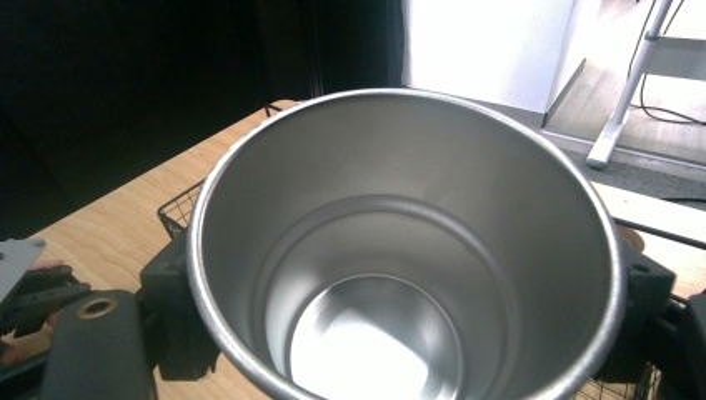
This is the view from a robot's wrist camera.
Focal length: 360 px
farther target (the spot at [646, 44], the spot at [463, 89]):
The spot at [463, 89].
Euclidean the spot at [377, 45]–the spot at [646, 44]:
1.1 m.
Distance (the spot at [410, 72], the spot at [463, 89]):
0.3 m.
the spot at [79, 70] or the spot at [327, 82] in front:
The spot at [79, 70].
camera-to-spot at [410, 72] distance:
2.1 m.
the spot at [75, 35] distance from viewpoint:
1.0 m.
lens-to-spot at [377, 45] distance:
1.8 m.
